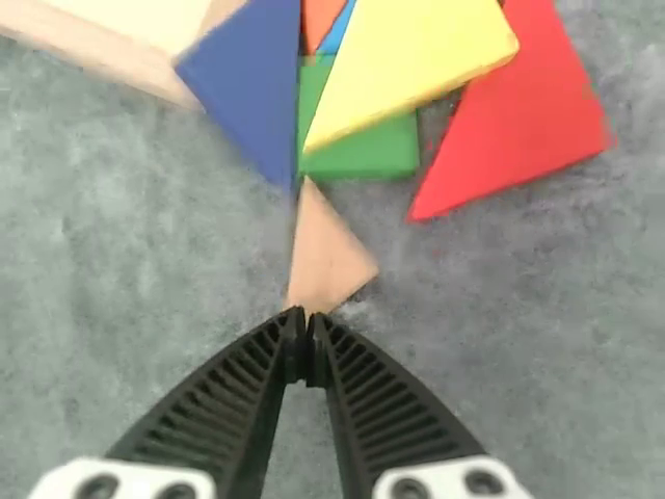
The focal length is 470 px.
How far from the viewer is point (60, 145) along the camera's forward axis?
13.4 cm

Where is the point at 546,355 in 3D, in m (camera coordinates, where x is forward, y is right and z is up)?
(0.147, 0.063, -0.033)

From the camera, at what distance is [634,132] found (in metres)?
0.16

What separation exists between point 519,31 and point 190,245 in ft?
0.39

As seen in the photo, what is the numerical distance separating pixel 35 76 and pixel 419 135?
0.374 ft

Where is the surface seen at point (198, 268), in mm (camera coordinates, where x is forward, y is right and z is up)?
(136, -42, -5)

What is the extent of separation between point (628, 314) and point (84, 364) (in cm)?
16.5

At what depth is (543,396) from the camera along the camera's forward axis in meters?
0.14

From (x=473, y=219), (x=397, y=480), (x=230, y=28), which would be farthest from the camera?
(x=473, y=219)

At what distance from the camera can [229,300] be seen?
136 mm

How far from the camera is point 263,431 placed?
3.78 inches

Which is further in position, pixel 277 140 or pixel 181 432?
pixel 277 140

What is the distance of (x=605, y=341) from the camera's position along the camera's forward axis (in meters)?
0.15

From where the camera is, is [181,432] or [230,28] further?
[230,28]

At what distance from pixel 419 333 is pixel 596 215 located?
71 millimetres

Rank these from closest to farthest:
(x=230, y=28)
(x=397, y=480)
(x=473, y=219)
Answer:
(x=397, y=480)
(x=230, y=28)
(x=473, y=219)

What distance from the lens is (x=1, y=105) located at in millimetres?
132

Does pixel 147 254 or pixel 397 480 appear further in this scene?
pixel 147 254

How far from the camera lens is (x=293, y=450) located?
13.4 centimetres

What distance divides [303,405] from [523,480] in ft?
0.23

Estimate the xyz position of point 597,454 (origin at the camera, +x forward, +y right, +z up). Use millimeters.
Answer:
(146, 79, -64)

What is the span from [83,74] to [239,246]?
67 mm

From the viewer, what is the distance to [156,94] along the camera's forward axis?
136 mm
